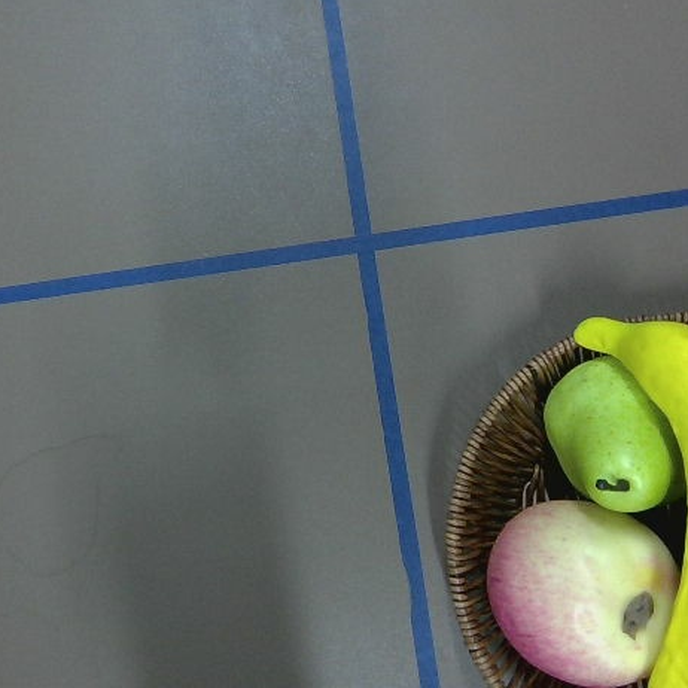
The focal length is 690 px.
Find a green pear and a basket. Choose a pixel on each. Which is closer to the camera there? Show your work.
Green pear: at (609, 435), depth ≈ 29.6 cm
Basket: at (507, 471), depth ≈ 36.4 cm
Compare the depths: 29.6 < 36.4
Answer: green pear
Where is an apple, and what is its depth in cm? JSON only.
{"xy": [580, 577], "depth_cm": 29.4}
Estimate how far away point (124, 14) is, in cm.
43.1
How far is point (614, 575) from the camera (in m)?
0.293
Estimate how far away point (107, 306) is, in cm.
40.5
